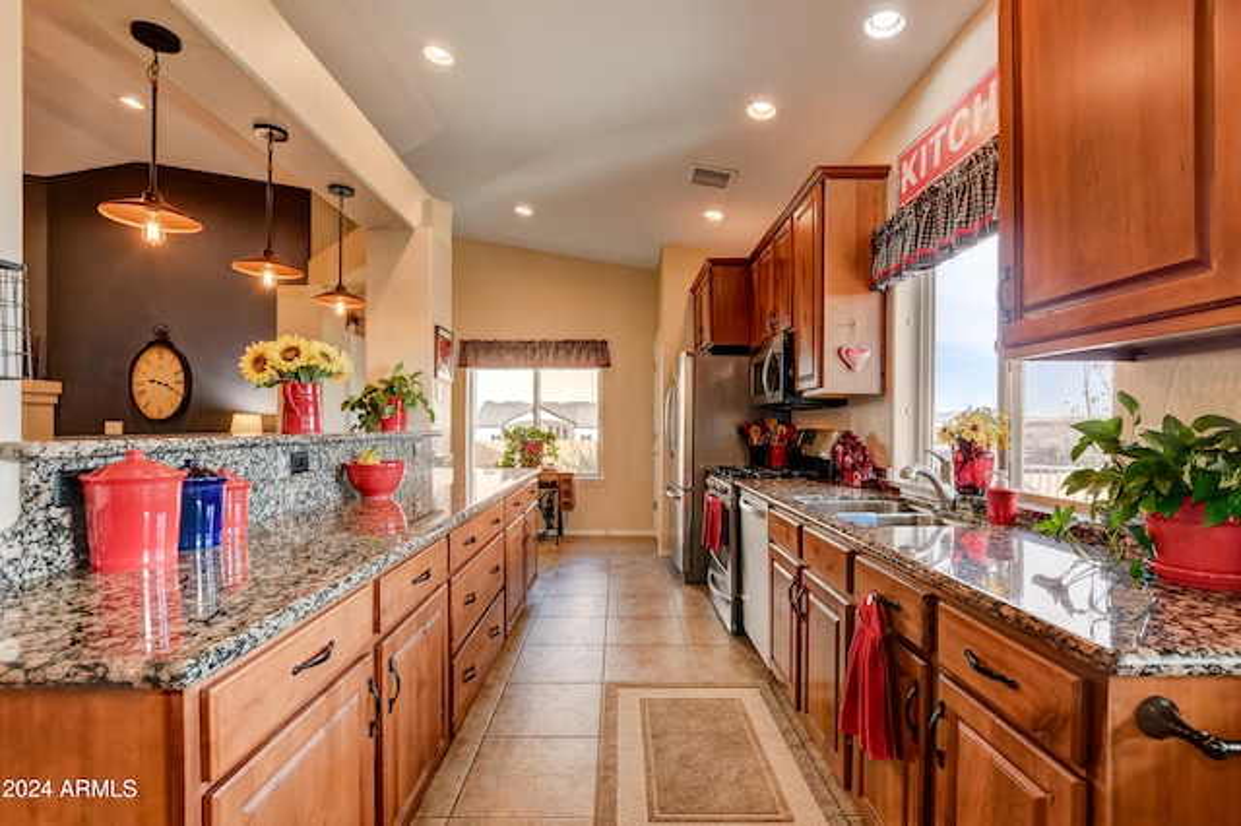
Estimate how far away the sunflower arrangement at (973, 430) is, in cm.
200.6
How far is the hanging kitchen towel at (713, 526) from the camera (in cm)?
365.1
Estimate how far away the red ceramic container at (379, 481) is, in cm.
240.2
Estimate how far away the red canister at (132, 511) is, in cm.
123.6
